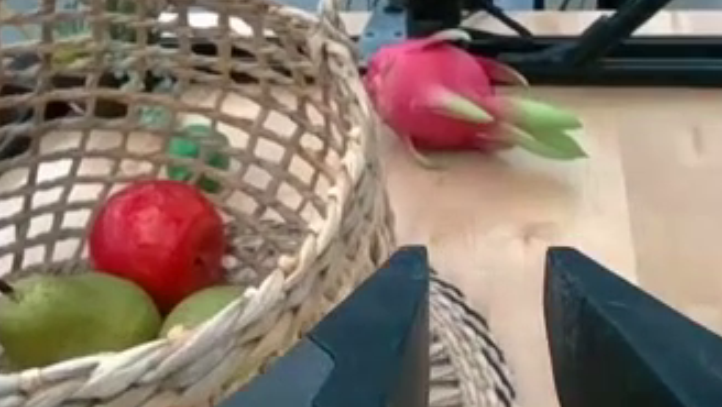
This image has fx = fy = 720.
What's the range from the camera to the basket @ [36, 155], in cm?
Roughly 46.1 cm.
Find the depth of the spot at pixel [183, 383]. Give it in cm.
Roughly 20.3 cm.
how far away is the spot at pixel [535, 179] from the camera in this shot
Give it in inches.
Roughly 21.8 in.
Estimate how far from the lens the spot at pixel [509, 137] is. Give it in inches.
Roughly 21.8 in.
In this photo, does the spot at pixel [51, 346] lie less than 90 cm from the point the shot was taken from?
Yep.
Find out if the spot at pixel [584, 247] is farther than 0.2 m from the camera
Yep.
